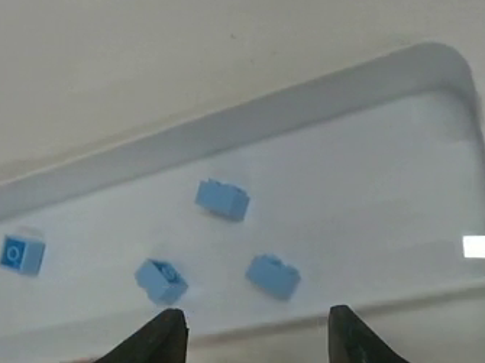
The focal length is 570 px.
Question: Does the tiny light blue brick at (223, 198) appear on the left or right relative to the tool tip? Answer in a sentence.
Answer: The lateral correction needed for the tiny light blue brick at (223, 198) is to the left.

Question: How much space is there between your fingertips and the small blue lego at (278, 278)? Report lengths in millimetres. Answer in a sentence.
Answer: The small blue lego at (278, 278) is located 65 millimetres from the end effector's fingertips.

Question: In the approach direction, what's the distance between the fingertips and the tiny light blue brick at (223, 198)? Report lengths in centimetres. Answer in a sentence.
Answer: Ignoring sideways offset, the tiny light blue brick at (223, 198) is ahead of the fingertips along the tool axis by 7.8 centimetres.

